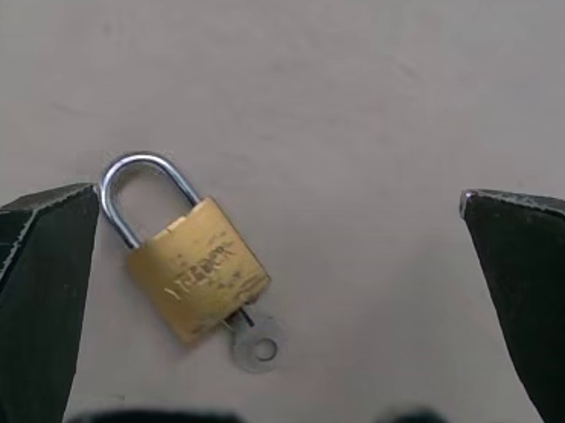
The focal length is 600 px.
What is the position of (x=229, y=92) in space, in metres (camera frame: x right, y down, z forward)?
(-0.011, -0.025, 0.122)

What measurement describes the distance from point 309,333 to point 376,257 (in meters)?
0.020

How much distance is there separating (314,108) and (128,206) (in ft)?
0.141

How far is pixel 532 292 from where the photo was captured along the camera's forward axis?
0.277 feet

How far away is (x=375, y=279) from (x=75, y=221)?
2.35 inches

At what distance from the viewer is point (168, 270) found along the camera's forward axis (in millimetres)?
109

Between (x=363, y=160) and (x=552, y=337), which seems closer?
(x=552, y=337)

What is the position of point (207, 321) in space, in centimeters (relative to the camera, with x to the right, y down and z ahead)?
(-1.4, 2.0, 10.9)

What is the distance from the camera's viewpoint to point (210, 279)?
4.31 inches

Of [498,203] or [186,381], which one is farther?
[186,381]

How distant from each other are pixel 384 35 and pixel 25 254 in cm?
9.1

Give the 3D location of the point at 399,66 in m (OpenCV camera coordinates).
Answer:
(0.025, -0.032, 0.129)

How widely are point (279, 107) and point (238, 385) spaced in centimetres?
5.6

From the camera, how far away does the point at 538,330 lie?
0.084m

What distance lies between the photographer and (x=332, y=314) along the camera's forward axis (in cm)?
11.8

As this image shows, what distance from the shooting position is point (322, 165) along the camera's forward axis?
0.123 meters

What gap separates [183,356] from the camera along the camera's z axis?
4.50 inches

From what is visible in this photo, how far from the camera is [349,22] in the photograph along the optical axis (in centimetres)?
12.8

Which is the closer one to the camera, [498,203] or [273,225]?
[498,203]

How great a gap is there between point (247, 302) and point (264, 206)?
20 millimetres

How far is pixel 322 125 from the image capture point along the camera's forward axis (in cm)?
12.5
